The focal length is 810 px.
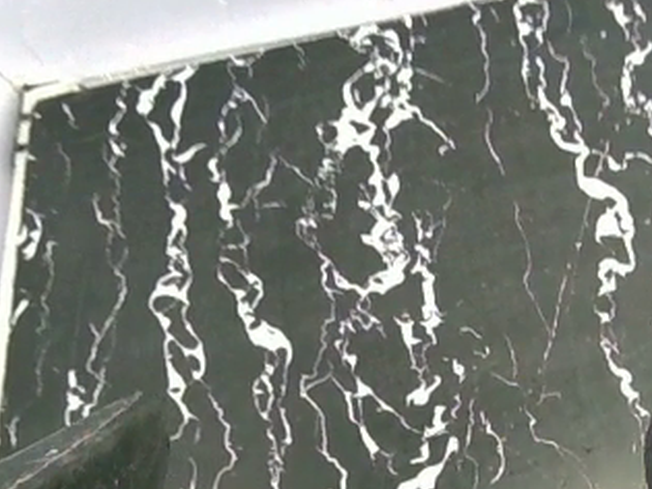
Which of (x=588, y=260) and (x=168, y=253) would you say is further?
(x=168, y=253)

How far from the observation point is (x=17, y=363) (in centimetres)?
53.9

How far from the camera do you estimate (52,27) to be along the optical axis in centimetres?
62.7

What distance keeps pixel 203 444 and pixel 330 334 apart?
0.097m

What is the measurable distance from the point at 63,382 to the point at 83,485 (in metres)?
0.433

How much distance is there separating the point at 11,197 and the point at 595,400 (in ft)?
1.419

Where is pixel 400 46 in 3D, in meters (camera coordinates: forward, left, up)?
(0.585, -0.054, 0.139)

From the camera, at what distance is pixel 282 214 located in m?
0.541

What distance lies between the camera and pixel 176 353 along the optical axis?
510 millimetres

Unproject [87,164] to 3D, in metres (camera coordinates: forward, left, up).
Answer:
(0.607, 0.168, 0.056)

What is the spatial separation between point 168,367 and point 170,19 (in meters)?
0.266

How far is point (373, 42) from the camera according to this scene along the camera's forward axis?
593 mm

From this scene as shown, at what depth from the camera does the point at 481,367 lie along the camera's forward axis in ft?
1.486

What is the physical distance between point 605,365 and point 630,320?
3.1cm

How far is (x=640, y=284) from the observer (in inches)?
17.74

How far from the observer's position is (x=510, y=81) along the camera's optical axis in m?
0.545

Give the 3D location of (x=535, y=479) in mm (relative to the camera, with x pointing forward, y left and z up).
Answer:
(414, -111, -124)

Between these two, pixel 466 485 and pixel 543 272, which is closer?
pixel 466 485

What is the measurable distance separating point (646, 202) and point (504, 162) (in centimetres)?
9.3

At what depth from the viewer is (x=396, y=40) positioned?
0.589m

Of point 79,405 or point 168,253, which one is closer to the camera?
point 79,405

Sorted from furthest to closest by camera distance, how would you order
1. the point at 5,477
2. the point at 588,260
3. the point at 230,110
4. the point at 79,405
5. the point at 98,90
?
the point at 98,90, the point at 230,110, the point at 79,405, the point at 588,260, the point at 5,477

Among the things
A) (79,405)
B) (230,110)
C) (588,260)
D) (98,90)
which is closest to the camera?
(588,260)
